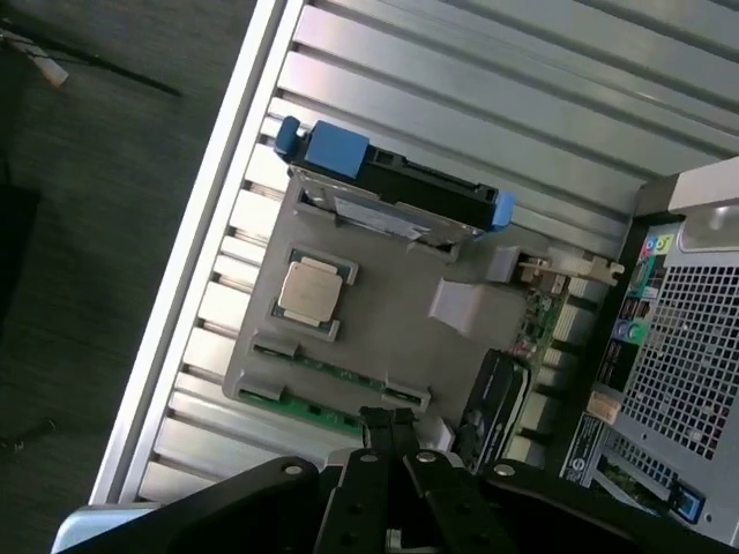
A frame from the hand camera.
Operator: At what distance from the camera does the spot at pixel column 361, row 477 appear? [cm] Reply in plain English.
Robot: The spot at pixel column 361, row 477 is at a depth of 9.6 centimeters.
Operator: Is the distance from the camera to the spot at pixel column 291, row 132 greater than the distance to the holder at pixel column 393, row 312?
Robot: no
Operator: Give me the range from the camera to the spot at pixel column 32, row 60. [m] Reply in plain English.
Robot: The spot at pixel column 32, row 60 is at a depth of 1.204 meters.
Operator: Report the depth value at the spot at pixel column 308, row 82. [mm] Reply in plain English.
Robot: Seen from the camera, the spot at pixel column 308, row 82 lies at a depth of 371 millimeters.
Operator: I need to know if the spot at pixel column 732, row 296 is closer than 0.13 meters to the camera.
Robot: no
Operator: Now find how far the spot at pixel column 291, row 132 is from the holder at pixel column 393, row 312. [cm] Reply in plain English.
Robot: The distance of the holder at pixel column 393, row 312 from the spot at pixel column 291, row 132 is about 19.4 centimeters.
